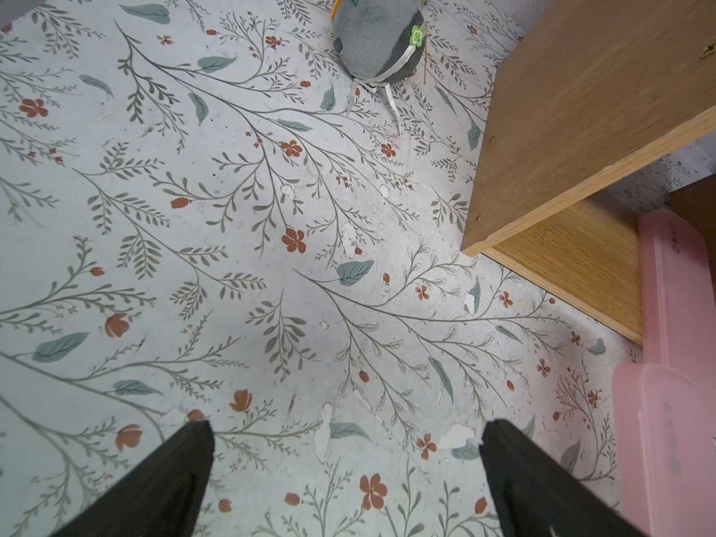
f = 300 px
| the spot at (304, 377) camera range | 19.2 centimeters |
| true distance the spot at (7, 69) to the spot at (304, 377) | 26.2 centimeters |
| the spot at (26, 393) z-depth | 14.7 centimeters |
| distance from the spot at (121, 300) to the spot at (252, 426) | 10.1 centimeters |
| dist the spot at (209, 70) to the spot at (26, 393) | 22.7 centimeters |
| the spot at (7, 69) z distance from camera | 18.6 centimeters |
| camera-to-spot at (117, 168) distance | 19.1 centimeters |
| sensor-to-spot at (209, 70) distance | 23.5 centimeters |
